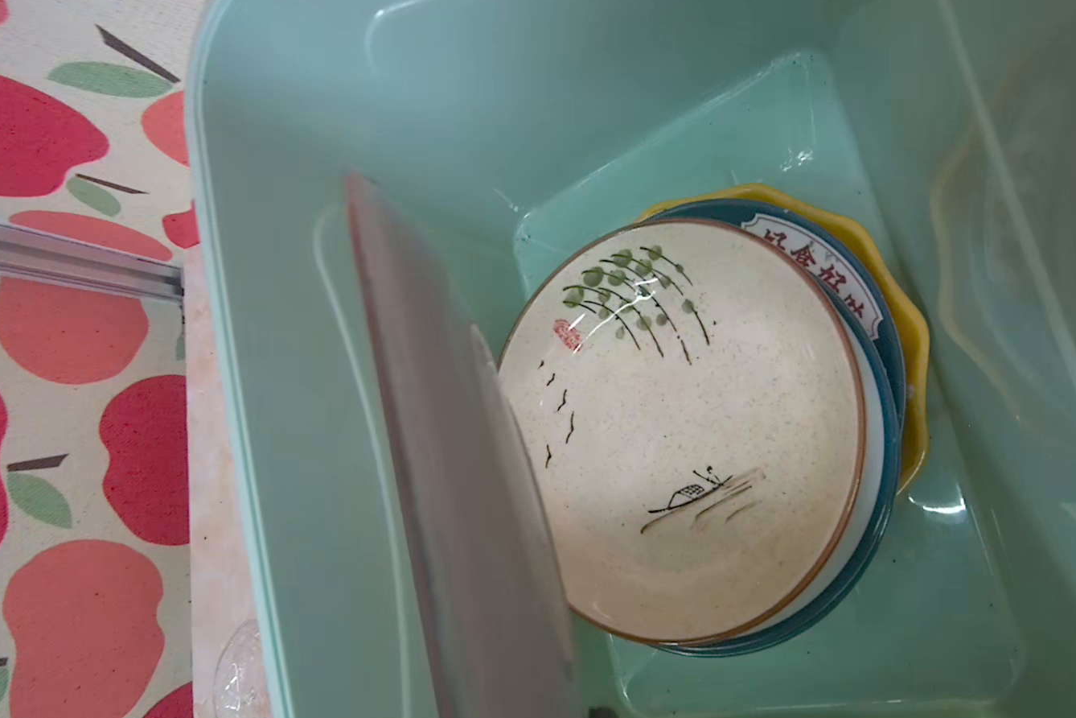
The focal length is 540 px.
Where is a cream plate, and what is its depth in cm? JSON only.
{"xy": [677, 370], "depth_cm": 26.7}
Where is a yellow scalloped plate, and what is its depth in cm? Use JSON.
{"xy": [854, 237], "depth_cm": 24.2}
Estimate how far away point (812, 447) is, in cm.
22.8
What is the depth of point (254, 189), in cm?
22.2
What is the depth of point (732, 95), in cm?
29.5
